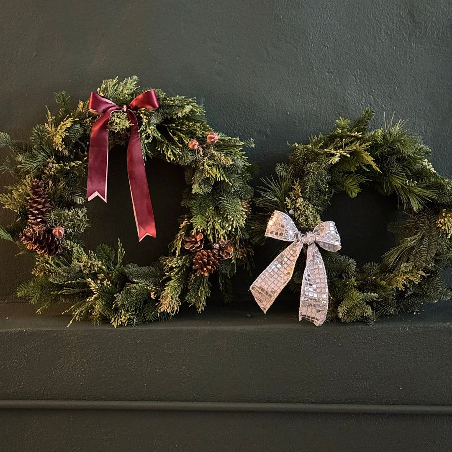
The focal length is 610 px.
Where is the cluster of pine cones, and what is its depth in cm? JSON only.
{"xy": [39, 223], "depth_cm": 125.9}
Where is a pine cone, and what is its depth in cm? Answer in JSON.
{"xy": [38, 205], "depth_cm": 125.7}
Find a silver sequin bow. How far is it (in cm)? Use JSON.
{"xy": [287, 266], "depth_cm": 125.3}
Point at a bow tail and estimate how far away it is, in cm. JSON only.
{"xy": [139, 183], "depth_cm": 126.8}
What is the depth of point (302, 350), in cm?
121.1
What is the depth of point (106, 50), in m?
1.42
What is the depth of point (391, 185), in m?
1.31
